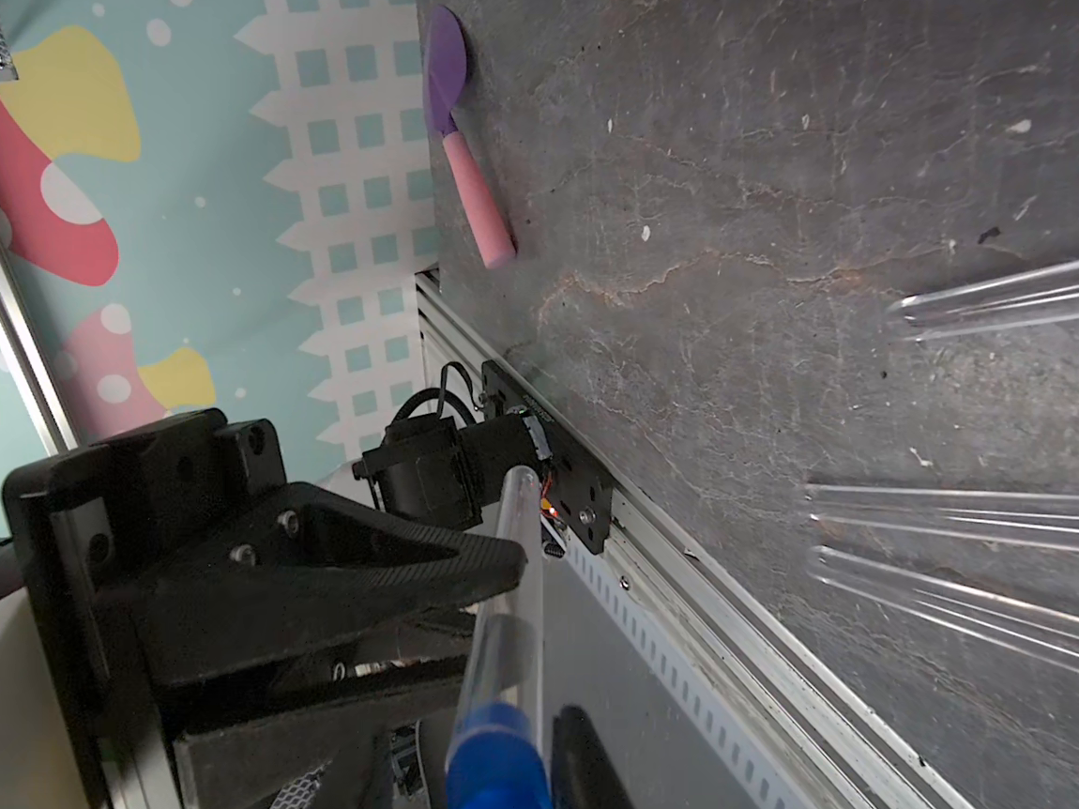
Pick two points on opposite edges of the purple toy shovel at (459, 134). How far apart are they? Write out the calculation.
True size ≈ 20.9 cm
Edge pixels: (430, 15), (491, 266)
Apparent size = √((491 − 430)² + (266 − 15)²) = 258 px
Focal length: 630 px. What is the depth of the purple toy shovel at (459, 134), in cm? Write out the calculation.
Distance from the camera = focal length × true size / apparent size = 630 × 20.9 / 258 = 51.0 cm
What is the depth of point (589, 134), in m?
0.370
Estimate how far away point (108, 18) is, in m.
0.550
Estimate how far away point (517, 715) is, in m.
0.097
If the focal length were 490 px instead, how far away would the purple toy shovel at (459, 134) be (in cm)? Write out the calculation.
Distance from the camera = focal length × true size / apparent size = 490 × 20.9 / 258 = 39.7 cm
